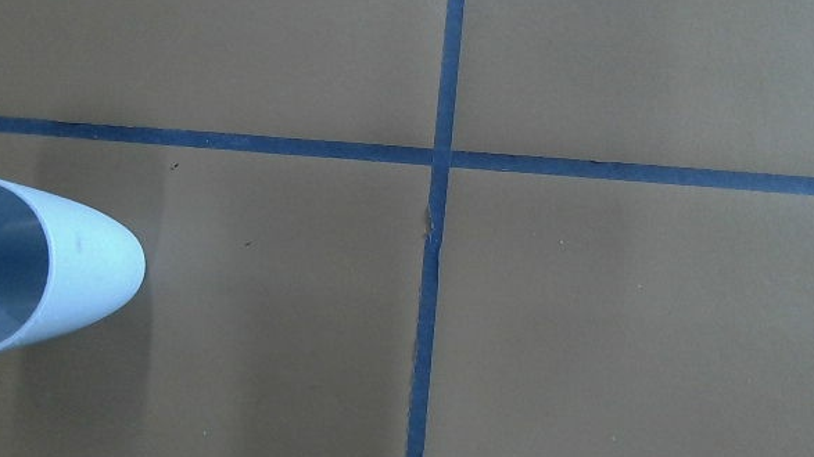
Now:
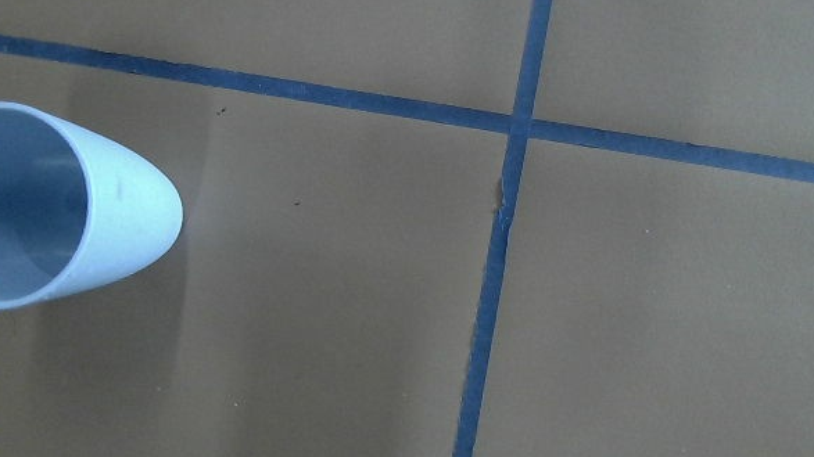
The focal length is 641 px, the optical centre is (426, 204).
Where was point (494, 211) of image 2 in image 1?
[424, 235]
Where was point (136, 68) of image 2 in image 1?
[95, 134]
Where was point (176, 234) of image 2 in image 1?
[140, 280]
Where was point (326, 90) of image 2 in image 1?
[266, 140]
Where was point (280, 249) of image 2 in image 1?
[235, 287]
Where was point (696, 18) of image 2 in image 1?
[588, 50]
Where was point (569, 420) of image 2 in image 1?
[507, 420]
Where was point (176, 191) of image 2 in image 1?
[137, 241]
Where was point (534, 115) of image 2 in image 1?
[453, 147]
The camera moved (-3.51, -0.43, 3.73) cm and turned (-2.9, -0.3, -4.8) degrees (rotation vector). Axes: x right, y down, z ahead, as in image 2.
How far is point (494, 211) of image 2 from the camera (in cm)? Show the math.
In image 1: (424, 235)
Lens distortion: small
Without the rotation = (424, 235) rotated by (2.9, 0.3, 4.8) degrees = (426, 202)
Parallax in x = 426 - 494 = -68 px
Pixels from centre = 426 - 426 = 0 px
Depth = (focal length × move right - pixels from centre × move ahead) / parallax = (641 × (-3.51) - 0 × 3.73) / (-68) = (-2249.91 - 0) / (-68) = -2249.91 / (-68) = 33.1 cm
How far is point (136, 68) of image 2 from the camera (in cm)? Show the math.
In image 1: (95, 134)
Lens distortion: small
Without the rotation = (95, 134) rotated by (2.9, 0.3, 4.8) degrees = (105, 74)
Parallax in x = 105 - 136 = -31 px
Pixels from centre = 105 - 426 = -321 px
Depth = (focal length × move right - pixels from centre × move ahead) / parallax = (641 × (-3.51) - (-321) × 3.73) / (-31) = (-2249.91 - (-1197.33)) / (-31) = -1052.58 / (-31) = 34.0 cm
